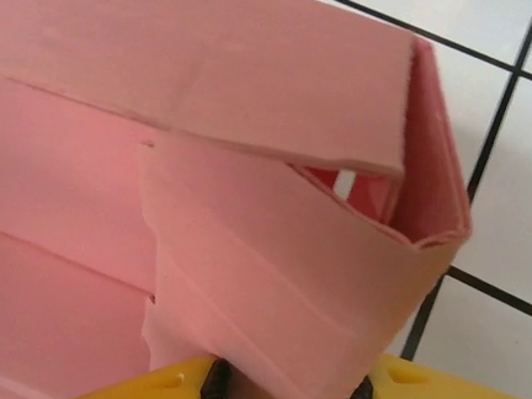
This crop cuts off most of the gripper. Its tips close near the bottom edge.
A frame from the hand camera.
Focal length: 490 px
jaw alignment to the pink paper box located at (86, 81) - 2.7 cm left and 5.8 cm up
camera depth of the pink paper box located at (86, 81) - 6.3 cm
